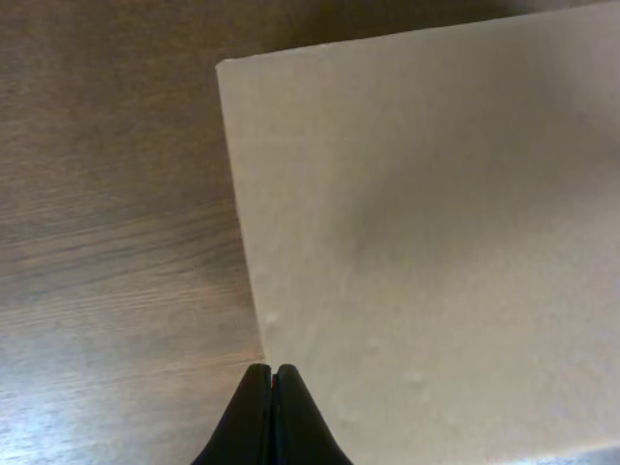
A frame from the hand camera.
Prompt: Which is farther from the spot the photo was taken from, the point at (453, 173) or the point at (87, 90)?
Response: point at (87, 90)

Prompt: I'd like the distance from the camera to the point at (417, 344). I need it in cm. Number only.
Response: 12.5

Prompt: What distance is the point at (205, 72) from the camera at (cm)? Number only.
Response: 22.1

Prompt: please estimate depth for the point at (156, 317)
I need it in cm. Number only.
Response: 24.2

